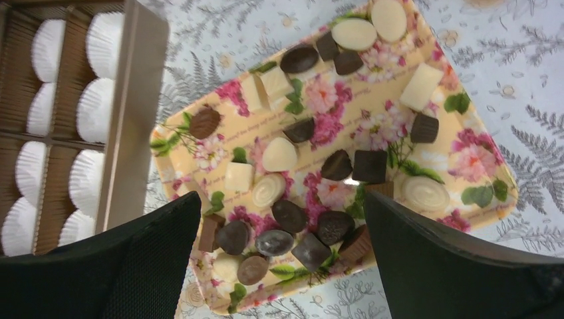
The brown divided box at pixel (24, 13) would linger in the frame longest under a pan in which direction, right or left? left
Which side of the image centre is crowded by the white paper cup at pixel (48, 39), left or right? left
